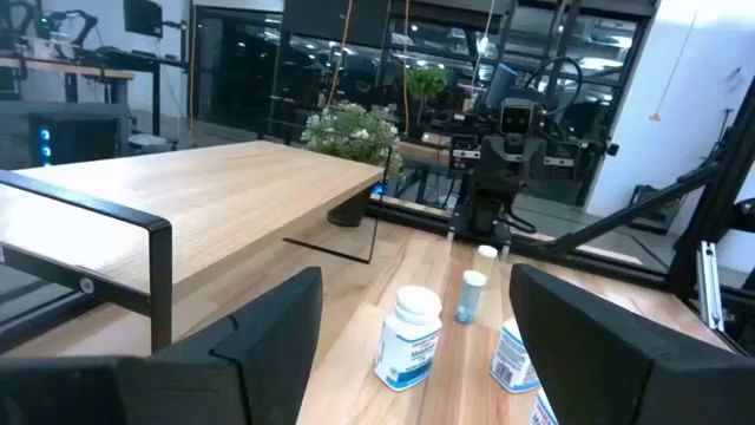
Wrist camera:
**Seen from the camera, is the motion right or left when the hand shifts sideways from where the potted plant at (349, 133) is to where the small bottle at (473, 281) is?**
right

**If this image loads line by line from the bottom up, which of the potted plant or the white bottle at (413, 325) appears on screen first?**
the white bottle

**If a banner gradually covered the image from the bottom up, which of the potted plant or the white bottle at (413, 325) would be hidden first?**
the white bottle

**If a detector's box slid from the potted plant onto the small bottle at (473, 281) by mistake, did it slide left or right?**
right

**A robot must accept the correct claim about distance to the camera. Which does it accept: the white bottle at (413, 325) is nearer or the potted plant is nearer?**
the white bottle is nearer

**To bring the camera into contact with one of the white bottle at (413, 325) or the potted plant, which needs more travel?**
the potted plant

